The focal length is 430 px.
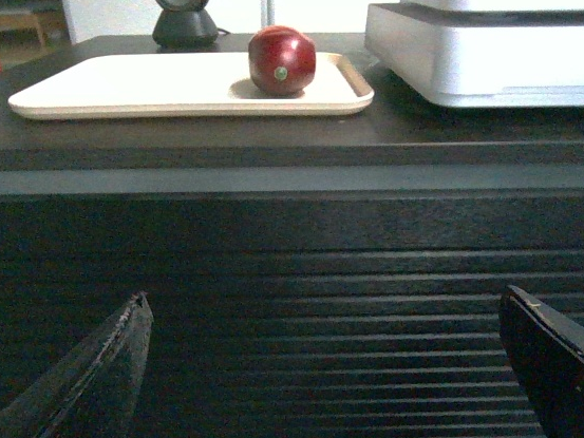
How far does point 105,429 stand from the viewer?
7.9cm

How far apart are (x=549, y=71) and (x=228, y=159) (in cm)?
22.8

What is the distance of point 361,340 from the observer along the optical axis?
0.367 metres

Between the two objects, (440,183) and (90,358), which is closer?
(90,358)

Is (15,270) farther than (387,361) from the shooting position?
No

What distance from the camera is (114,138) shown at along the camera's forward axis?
0.305m

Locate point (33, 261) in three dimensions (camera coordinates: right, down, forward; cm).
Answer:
(-19.8, 3.2, 32.2)

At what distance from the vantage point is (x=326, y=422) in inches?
16.46

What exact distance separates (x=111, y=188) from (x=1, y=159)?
7.7 centimetres

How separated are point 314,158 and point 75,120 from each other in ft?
0.659

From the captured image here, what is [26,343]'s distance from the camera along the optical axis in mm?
359

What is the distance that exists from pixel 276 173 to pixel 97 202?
0.421 feet

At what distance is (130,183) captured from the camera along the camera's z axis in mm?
300

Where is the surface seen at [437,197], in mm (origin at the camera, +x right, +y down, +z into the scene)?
(103, -15, 304)

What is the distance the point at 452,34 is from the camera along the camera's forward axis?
28.5cm

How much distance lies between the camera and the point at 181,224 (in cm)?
30.7

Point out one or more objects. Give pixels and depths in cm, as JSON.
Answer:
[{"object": "stand", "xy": [185, 0], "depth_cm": 64.1}]

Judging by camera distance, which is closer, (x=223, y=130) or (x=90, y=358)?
(x=90, y=358)
